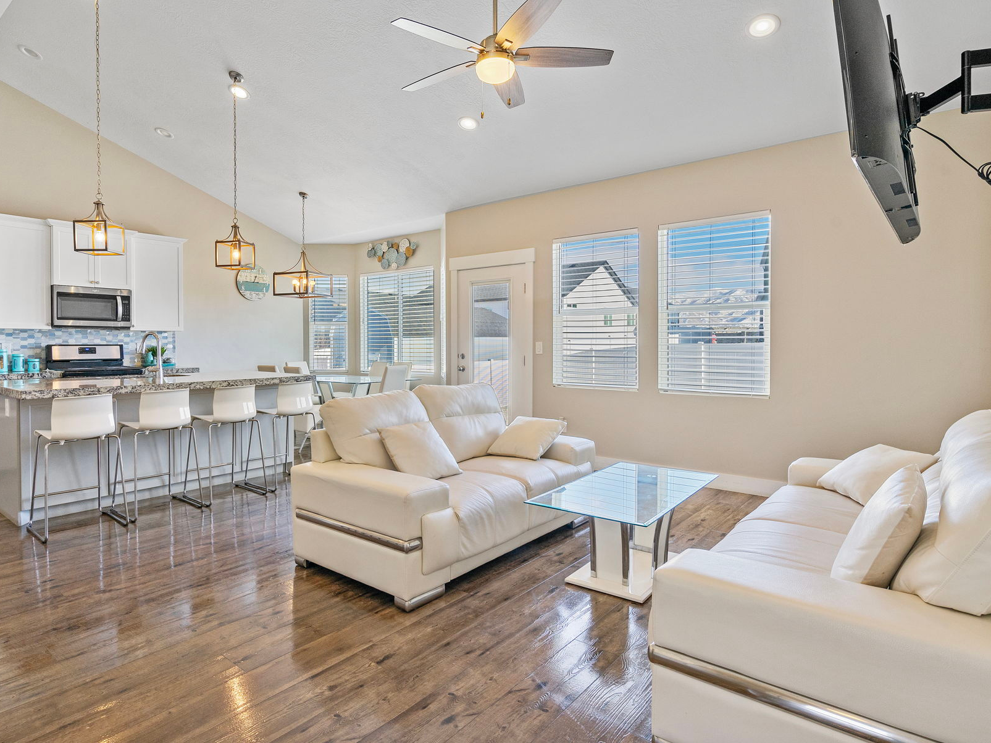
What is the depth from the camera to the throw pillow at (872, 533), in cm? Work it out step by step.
Edges: (914, 464), (844, 580)
True size across the view ≈ 36.3 cm
Size in pixels = sqrt((914 - 844)^2 + (580 - 464)^2) = 135 px
Focal length ≈ 580 px
Distance = focal length * true size / size in pixels = 580 * 36.3 / 135 = 156.0 cm
